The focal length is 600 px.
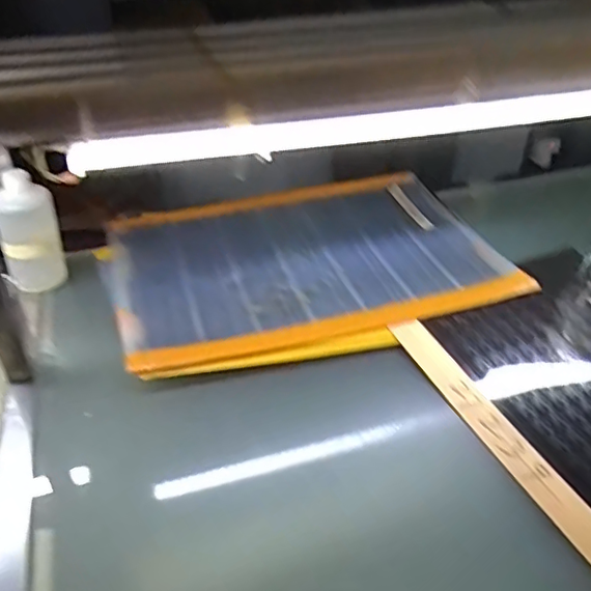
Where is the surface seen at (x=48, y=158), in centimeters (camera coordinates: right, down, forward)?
(-24.9, -13.8, 60.8)

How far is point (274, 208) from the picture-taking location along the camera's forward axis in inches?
41.74

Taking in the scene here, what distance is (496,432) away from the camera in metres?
0.648

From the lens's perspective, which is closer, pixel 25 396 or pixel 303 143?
pixel 303 143

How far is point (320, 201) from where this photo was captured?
1.077 m

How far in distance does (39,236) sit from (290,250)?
39.9cm

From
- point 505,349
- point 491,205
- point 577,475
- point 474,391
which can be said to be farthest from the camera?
point 491,205

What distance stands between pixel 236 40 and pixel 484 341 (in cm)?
47.7

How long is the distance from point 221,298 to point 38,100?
356mm

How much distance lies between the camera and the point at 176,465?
95.2cm

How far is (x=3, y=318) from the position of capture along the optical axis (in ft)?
2.615

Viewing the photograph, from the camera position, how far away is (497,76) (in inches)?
27.98

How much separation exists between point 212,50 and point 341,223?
1.392 feet

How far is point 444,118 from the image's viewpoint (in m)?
0.661

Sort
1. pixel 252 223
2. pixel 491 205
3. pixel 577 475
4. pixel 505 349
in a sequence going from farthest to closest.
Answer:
1. pixel 491 205
2. pixel 252 223
3. pixel 505 349
4. pixel 577 475

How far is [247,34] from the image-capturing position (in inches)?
28.53

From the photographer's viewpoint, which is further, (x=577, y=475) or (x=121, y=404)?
(x=121, y=404)

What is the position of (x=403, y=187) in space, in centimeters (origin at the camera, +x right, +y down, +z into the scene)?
(19.8, -19.8, 110.5)

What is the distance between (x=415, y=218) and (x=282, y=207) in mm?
230

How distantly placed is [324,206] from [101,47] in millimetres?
477

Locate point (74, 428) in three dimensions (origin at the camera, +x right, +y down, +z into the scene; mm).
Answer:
(-330, 199, 902)

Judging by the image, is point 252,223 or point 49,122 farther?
point 252,223

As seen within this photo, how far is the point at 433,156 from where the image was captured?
1884 mm
